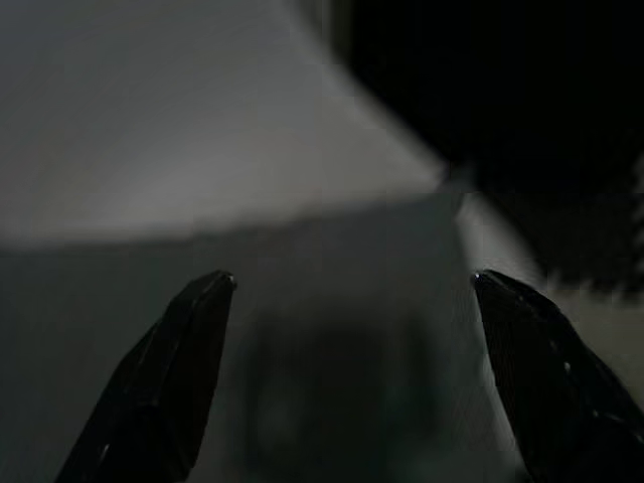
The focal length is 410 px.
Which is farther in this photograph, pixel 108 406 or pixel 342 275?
pixel 342 275

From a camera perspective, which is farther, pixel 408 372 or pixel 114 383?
pixel 408 372

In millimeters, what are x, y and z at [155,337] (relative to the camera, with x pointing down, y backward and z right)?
(19, -79, -33)

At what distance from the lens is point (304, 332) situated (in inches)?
9.68

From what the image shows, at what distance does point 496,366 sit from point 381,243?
18.7 cm

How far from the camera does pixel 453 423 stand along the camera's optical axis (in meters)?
0.243

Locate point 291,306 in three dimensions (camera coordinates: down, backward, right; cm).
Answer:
(4.0, -25.2, -2.0)

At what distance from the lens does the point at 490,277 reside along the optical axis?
0.105 metres

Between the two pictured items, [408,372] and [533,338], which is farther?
[408,372]

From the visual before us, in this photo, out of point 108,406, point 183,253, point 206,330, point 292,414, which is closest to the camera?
point 108,406

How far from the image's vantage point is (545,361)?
77mm

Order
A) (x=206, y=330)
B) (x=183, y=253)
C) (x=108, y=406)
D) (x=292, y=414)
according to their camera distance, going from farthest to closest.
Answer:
1. (x=183, y=253)
2. (x=292, y=414)
3. (x=206, y=330)
4. (x=108, y=406)

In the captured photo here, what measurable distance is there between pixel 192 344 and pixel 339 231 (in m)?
0.207

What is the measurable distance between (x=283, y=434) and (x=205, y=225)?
0.493 ft

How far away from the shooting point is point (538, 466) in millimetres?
78

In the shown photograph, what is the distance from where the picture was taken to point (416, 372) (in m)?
0.250

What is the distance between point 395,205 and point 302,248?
0.261 ft

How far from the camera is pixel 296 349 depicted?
24.2cm

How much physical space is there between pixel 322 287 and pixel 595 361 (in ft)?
0.636

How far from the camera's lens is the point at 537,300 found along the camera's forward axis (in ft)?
0.286

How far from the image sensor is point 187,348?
0.080m

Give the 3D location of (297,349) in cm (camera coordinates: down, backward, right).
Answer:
(6.4, -24.2, -1.6)

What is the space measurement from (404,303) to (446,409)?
0.067m
